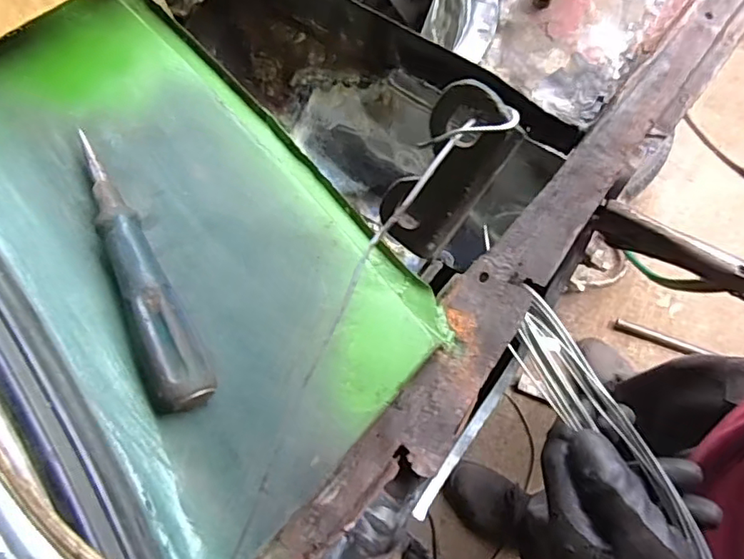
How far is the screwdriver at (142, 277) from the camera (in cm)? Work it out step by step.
Edges: (79, 128), (185, 412)
Real size parallel to the image plane ≈ 14.9 cm
Size in the image = √((185 - 79)² + (412 - 128)²) = 303 px
Focal length ≈ 560 px
Depth = focal length × real size / size in the image = 560 × 14.9 / 303 = 27.5 cm
